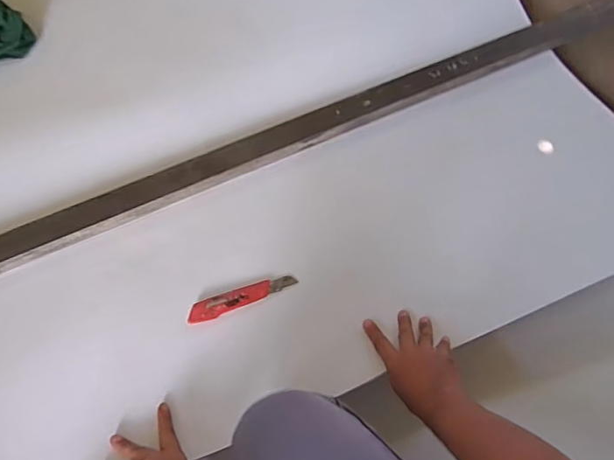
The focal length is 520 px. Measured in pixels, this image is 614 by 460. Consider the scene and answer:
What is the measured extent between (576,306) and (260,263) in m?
0.500

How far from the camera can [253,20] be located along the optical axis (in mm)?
1057

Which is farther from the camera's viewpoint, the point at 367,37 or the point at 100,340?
the point at 367,37

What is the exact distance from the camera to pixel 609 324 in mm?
799

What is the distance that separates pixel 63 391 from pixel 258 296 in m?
0.370

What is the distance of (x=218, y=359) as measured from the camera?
0.756m

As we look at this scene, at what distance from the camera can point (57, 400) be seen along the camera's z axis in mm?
828

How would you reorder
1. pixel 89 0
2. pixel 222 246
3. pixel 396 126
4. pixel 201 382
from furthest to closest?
pixel 89 0 > pixel 396 126 > pixel 222 246 > pixel 201 382

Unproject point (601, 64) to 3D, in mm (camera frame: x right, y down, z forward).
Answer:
(595, -330, 1107)

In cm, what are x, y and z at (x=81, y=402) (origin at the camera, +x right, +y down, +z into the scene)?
(-37.7, 28.9, 84.1)

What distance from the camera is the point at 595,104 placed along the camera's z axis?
0.938 metres

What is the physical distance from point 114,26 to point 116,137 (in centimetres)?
21.2

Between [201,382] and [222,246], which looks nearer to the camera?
[201,382]

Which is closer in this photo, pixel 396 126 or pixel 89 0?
pixel 396 126

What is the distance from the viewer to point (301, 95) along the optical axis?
103.5 centimetres

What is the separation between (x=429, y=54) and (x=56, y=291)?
77.5 cm

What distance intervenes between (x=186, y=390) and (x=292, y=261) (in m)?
0.248

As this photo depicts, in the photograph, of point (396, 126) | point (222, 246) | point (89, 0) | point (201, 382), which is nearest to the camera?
point (201, 382)

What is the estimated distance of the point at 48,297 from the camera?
2.706ft

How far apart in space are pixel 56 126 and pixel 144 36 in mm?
243

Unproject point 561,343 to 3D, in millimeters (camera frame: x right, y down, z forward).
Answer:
(399, 180, 812)

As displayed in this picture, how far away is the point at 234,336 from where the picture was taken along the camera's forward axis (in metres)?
0.771

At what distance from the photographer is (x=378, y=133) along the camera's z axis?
3.075 feet
